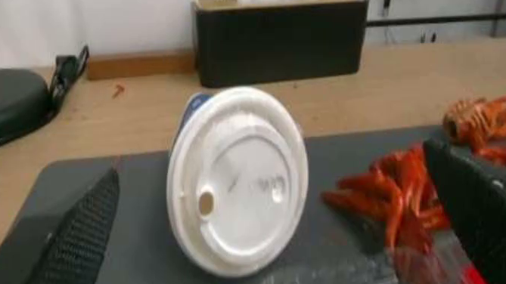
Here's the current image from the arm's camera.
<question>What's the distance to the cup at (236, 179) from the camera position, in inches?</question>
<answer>8</answer>
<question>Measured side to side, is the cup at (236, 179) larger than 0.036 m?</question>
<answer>yes</answer>
